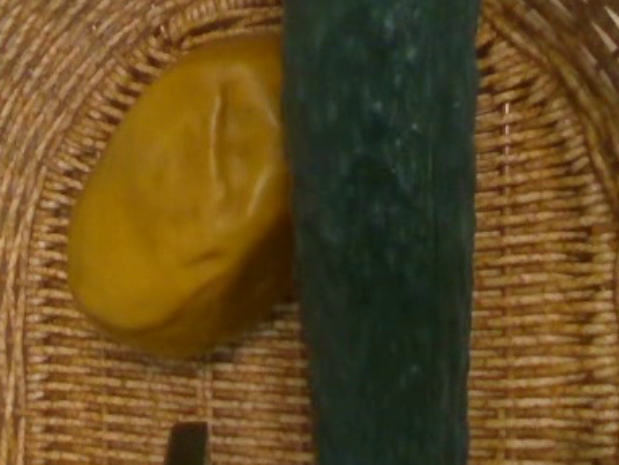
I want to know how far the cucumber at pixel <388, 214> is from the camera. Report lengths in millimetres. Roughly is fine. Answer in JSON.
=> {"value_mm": 190}
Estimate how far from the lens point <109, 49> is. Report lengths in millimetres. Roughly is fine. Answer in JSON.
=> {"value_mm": 288}
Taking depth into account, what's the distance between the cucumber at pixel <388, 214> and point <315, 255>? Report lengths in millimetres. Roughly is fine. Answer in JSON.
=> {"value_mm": 18}
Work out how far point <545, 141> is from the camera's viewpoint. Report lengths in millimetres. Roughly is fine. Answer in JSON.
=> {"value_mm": 249}
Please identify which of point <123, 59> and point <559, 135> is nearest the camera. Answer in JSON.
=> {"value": "point <559, 135>"}
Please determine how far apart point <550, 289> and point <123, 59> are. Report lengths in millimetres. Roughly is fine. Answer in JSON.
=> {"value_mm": 138}
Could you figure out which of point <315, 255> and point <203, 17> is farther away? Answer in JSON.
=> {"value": "point <203, 17>"}
